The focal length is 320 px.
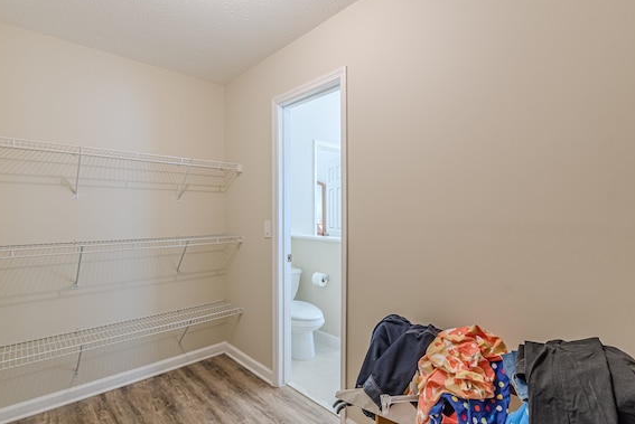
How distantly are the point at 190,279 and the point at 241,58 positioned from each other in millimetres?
1792

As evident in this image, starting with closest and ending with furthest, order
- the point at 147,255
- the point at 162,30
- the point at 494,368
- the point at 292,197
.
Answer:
the point at 494,368
the point at 162,30
the point at 147,255
the point at 292,197

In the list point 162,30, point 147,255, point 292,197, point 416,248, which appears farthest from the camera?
point 292,197

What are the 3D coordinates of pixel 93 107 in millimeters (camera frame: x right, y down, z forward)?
(-1543, -715, 2212)

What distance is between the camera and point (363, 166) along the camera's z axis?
1.76 metres

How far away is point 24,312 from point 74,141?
1.12 metres

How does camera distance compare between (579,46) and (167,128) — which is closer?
(579,46)

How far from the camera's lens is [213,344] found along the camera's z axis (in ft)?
9.26

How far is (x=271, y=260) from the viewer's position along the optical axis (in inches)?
93.3

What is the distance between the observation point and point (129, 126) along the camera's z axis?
7.76 feet

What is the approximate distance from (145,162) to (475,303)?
2368mm

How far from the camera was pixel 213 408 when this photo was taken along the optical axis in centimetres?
206

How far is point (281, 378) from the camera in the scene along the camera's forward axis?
2340 millimetres

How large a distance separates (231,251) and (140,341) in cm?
95

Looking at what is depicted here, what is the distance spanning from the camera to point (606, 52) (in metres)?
1.05

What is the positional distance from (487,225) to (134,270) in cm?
235

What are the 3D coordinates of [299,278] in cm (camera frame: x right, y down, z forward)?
(-19, 67, 330)

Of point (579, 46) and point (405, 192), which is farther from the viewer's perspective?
point (405, 192)

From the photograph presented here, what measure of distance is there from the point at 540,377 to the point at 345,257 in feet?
3.63

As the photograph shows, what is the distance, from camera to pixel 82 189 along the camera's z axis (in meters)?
2.16

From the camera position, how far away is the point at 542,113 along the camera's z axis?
118cm

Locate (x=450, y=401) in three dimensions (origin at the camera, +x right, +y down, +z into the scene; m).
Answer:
(0.41, 0.58, 1.00)
